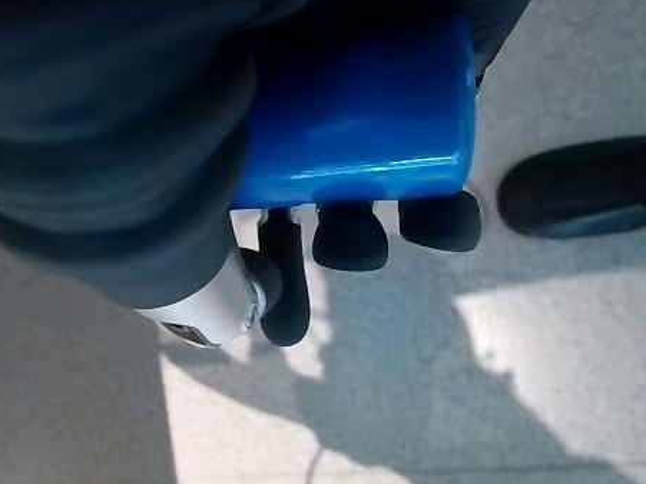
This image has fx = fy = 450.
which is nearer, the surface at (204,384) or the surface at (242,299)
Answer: surface at (242,299)
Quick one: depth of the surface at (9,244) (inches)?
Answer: 2.5
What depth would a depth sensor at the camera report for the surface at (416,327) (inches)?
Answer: 16.4
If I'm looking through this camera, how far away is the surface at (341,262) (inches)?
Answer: 5.0
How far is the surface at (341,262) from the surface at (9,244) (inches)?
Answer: 3.2
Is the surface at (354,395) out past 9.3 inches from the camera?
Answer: Yes.
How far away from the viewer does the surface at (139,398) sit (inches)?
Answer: 16.7
